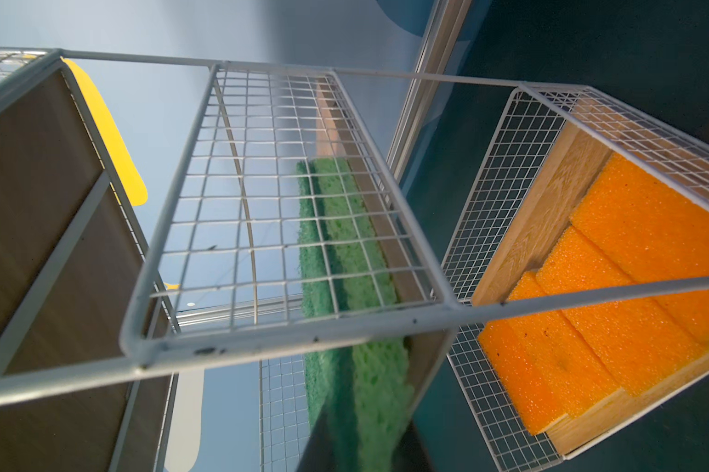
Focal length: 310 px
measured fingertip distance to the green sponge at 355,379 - 22 millimetres
